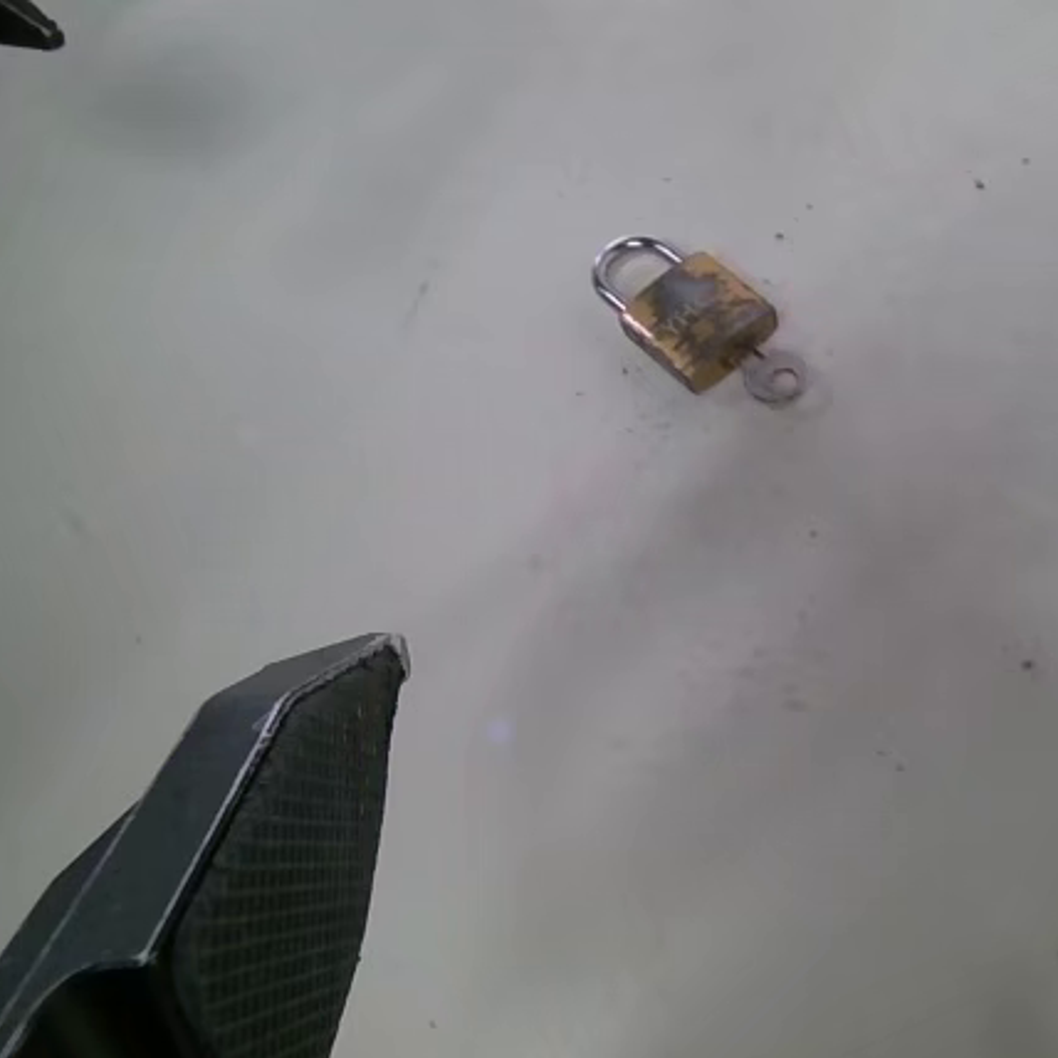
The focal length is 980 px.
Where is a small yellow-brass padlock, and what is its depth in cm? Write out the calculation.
Position in the image: (700, 320)
Edge pixels: (639, 345), (714, 261)
Size in pixels = √((714 - 639)² + (345 - 261)²) = 113 px
Real size ≈ 2.2 cm
Distance from the camera = focal length · real size / size in pixels = 980 · 2.2 / 113 = 19.1 cm
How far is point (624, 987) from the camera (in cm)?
13.7
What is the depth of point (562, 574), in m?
0.174
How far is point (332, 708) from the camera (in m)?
0.082
